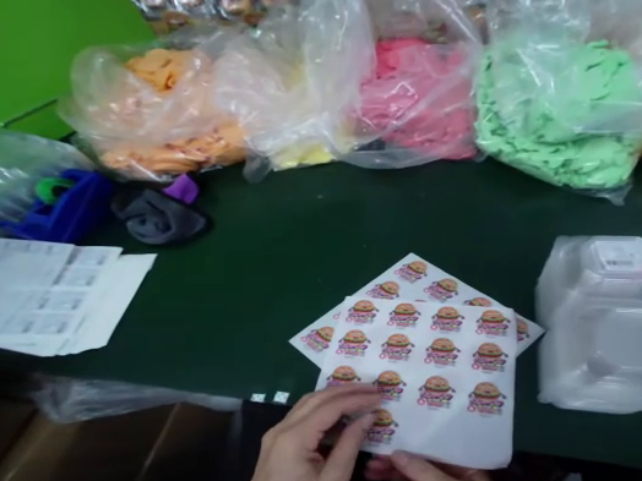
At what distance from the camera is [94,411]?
66.8 cm

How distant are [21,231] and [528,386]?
0.691m

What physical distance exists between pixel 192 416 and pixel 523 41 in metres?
1.066

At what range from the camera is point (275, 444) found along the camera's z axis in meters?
0.284

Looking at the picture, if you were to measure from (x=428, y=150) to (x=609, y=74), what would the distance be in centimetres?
24.5

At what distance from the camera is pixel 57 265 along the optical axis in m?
0.582

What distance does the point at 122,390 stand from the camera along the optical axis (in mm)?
697

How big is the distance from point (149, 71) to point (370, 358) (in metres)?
0.699

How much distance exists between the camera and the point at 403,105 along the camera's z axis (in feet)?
1.693

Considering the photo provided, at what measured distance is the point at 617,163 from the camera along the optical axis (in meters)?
0.432

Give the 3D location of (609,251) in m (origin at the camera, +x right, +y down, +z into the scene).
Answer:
(0.226, 0.011, 0.267)

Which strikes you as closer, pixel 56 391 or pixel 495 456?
pixel 495 456

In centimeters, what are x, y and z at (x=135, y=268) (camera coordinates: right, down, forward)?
(-23.7, 5.5, 57.8)

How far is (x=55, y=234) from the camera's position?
63.5cm

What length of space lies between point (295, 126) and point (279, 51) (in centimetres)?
25.6

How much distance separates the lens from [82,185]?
0.648 meters

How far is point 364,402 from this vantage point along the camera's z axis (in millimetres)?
313

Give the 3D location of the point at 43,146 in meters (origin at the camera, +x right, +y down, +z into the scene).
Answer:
(-0.415, -0.185, 0.727)

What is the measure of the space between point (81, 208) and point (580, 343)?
2.191 ft
